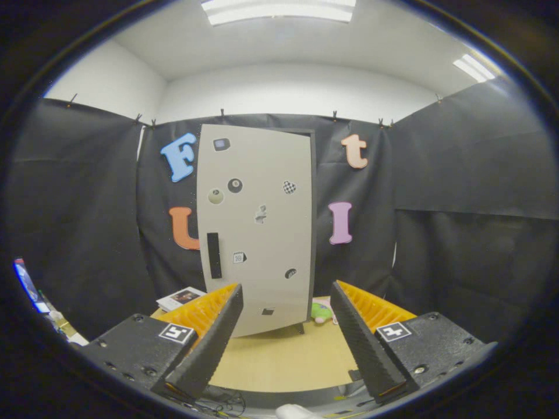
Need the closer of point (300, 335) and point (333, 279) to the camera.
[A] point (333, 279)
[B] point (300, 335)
B
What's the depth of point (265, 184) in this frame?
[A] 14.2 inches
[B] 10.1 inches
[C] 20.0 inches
C
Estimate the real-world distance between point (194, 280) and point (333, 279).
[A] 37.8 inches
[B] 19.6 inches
A
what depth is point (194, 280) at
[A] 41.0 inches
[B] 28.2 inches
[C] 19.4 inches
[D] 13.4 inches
A
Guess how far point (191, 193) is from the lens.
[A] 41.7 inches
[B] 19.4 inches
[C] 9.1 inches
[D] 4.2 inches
A
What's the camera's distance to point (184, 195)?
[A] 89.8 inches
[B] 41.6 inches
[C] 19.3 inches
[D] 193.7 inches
B
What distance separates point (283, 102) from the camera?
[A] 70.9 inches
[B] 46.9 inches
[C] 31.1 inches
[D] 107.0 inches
B
